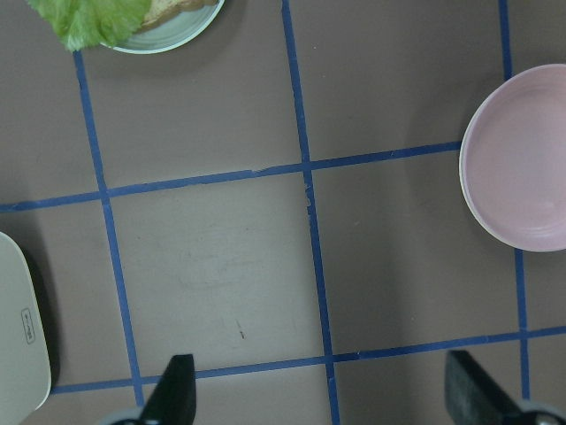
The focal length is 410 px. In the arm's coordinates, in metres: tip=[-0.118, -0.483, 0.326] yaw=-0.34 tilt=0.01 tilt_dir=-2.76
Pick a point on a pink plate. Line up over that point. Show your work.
Pink plate: at (514, 145)
Spot straight below the gripper: (298, 230)
Error right in the picture ≈ 0.248 m
Error up in the picture ≈ 0.098 m
Picture right, in the arm's axes = (cos(yaw), sin(yaw)) = (cos(-0.34), sin(-0.34)) = (0.943, -0.333)
Picture up, in the arm's axes = (-sin(yaw), cos(yaw)) = (0.333, 0.943)
Move = error right × picture right + error up × picture up = 0.248 × (0.943, -0.333) + 0.098 × (0.333, 0.943) = (0.266, 0.010) m
Target = tip + move = (-0.118, -0.483) + (0.266, 0.010) = (0.148, -0.473) m
Distance to move = √(0.266² + 0.010²) = 0.266 m
Lined up before the move (within 0.02 m)? 0.266 ≥ 0.02, so no
